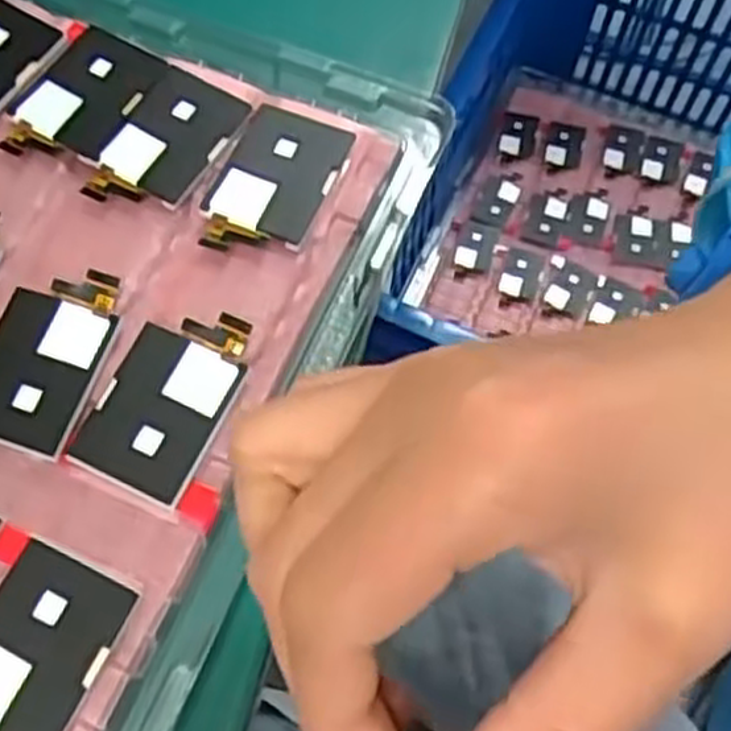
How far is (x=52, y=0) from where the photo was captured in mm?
364

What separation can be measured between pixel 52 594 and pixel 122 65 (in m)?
0.180

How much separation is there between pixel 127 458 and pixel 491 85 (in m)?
0.701

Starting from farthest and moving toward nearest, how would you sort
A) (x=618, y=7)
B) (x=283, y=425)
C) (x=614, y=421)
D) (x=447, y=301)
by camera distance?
1. (x=618, y=7)
2. (x=447, y=301)
3. (x=283, y=425)
4. (x=614, y=421)

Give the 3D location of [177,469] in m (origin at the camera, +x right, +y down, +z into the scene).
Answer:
(-0.053, 0.029, 0.273)

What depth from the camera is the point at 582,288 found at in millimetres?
847

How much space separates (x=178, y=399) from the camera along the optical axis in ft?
0.922

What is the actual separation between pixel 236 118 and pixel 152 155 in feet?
0.102

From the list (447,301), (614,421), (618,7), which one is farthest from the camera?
(618,7)

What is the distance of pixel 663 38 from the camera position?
94.4 centimetres

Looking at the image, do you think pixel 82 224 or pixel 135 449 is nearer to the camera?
pixel 135 449

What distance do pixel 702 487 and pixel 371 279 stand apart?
0.158m

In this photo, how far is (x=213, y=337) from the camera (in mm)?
290

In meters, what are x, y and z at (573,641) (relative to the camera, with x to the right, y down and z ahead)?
(0.036, 0.048, 0.178)

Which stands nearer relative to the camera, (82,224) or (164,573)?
(164,573)

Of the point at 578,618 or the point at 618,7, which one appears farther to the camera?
the point at 618,7

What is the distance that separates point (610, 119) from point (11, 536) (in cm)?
78.9

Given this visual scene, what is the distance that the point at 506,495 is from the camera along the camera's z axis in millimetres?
166

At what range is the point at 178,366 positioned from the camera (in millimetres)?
285

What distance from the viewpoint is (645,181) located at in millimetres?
889

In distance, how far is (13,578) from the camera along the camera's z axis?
0.259m

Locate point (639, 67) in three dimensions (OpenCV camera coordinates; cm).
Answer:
(27.7, -30.2, 99.1)

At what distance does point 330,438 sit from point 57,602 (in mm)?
100
